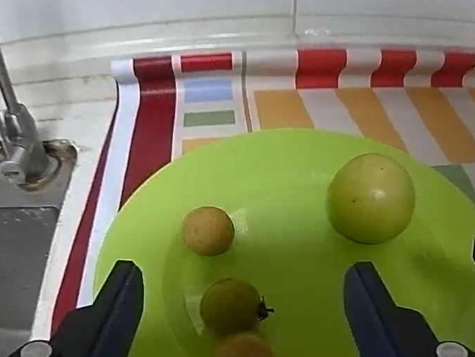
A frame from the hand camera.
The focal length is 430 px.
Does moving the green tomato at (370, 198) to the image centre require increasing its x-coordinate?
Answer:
No
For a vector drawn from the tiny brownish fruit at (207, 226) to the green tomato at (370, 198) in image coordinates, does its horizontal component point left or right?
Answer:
Right
